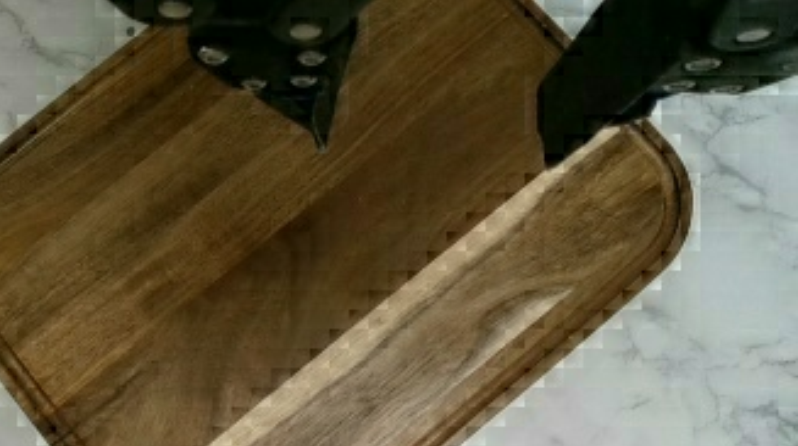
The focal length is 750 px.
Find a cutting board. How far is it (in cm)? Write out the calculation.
Location: (257, 310)
Edge pixels: (142, 36), (469, 433)
Size in pixels = sqrt((469 - 142)**2 + (433 - 36)**2) = 514 px
True size ~ 31.1 cm
Distance from the camera = focal length * true size / size in pixels = 750 * 31.1 / 514 = 45.4 cm
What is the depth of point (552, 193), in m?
0.445
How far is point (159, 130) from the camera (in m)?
0.459
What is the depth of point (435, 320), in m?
0.435
